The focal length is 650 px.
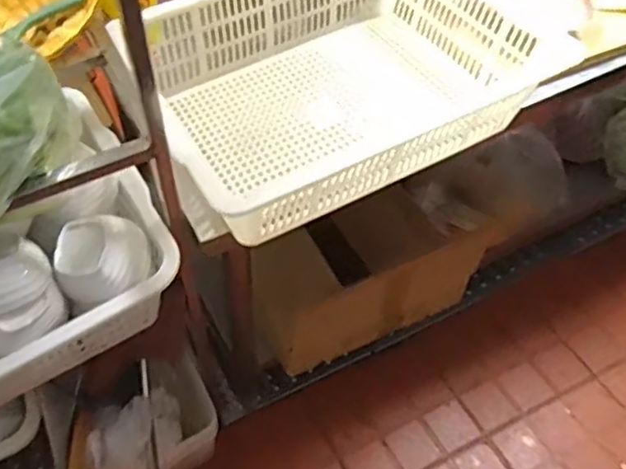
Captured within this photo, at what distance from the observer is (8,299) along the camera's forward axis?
2.139ft

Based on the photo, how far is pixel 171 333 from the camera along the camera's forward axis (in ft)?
3.010

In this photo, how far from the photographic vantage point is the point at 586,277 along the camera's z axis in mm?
1630

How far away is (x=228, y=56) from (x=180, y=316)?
15.08 inches

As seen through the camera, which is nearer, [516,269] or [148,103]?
[148,103]

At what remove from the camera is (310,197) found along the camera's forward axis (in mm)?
786

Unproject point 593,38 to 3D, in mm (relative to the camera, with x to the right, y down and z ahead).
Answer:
(389, -283, 967)

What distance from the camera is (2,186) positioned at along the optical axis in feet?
1.747

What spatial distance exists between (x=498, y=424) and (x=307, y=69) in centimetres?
86.7

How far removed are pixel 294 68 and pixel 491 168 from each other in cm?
56.2

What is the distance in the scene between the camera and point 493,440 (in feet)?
4.620

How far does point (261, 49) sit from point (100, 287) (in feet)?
1.466

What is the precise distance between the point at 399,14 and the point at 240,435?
906mm

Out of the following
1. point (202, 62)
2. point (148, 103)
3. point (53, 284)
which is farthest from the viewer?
point (202, 62)

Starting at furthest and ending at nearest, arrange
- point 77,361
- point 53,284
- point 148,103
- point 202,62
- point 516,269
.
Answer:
point 516,269, point 202,62, point 77,361, point 53,284, point 148,103

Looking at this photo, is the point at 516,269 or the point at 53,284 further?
the point at 516,269

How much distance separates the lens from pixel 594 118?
154.2cm

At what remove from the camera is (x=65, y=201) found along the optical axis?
74.6cm

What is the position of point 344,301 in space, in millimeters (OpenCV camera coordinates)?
(46, 110, 1149)

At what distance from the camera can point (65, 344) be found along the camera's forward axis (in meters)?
0.703

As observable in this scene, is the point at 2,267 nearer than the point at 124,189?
Yes

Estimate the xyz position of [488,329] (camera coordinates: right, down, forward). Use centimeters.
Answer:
(37.4, 20.1, 154.8)

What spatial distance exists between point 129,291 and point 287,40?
464mm
